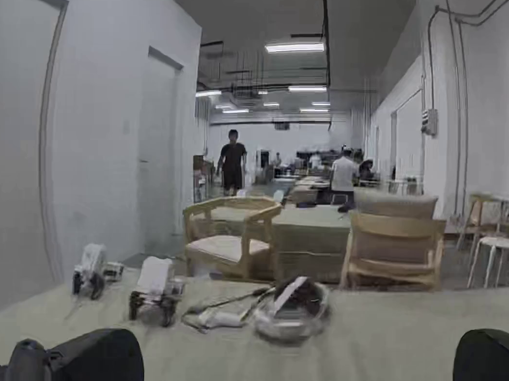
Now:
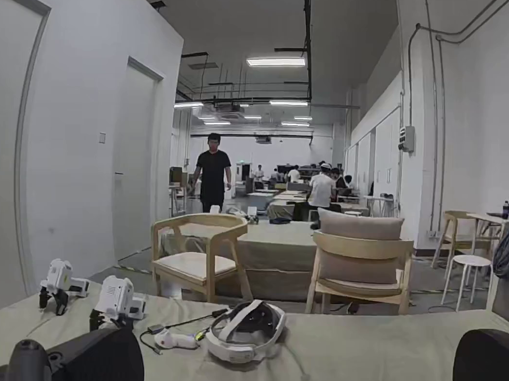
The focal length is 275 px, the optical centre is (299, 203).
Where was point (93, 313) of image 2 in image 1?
[133, 294]
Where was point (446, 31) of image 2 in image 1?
[465, 13]
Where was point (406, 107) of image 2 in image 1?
[428, 90]
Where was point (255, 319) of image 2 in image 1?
[298, 296]
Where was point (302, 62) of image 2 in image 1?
[321, 47]
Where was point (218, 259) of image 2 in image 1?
[251, 241]
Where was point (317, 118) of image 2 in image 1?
[336, 104]
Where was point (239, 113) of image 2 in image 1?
[258, 100]
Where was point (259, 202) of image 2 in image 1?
[282, 187]
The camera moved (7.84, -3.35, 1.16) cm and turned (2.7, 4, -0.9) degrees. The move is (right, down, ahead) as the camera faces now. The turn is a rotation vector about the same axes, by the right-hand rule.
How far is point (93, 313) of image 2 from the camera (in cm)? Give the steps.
Same point in image 1: (133, 294)
Lens distortion: too large to triangulate
Depth ≈ 67.6 cm
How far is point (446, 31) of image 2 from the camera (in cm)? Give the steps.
Same point in image 1: (465, 13)
Lens distortion: too large to triangulate
Depth ≈ 325.4 cm
